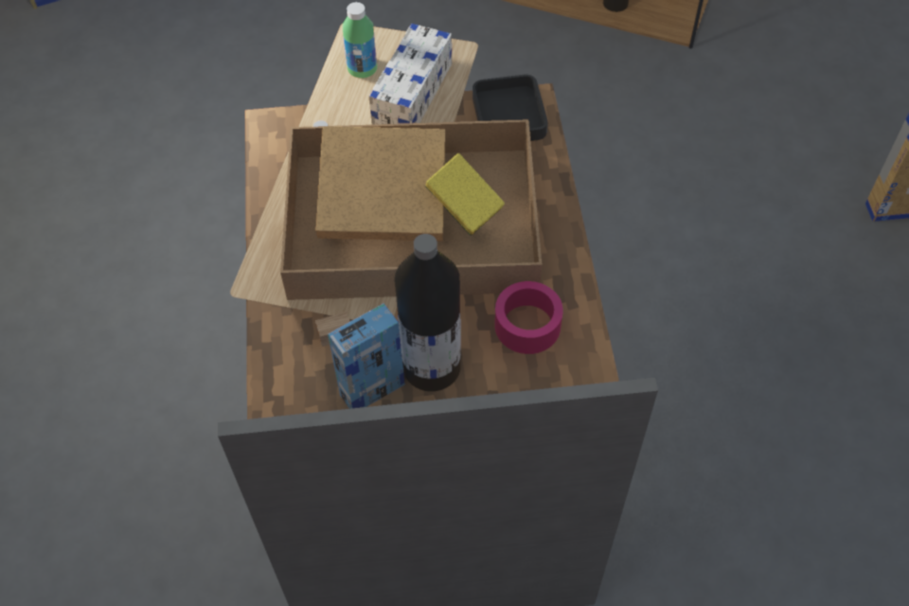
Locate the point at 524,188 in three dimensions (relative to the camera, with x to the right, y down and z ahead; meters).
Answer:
(0.118, -0.193, 1.848)

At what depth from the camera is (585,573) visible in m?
2.003

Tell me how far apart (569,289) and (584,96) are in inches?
51.87

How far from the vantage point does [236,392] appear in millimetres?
2436

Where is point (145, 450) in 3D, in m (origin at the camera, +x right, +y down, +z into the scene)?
(-0.667, 0.318, 2.359)

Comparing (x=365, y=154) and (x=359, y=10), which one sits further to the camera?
(x=359, y=10)

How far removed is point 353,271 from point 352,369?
208mm

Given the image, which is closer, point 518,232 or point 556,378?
point 556,378

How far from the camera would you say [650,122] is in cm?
287.4

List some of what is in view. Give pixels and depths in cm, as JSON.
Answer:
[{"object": "sponge", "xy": [464, 194], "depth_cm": 171.4}]

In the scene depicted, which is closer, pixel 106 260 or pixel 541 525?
pixel 541 525

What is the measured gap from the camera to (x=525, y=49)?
9.943 ft

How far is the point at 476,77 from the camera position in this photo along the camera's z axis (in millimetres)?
2973

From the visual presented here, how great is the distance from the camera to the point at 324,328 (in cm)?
166.6

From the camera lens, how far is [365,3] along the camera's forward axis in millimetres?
3142

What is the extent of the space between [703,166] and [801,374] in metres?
0.630

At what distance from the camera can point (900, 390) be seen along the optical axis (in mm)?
2422

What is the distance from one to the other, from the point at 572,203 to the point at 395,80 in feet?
1.238
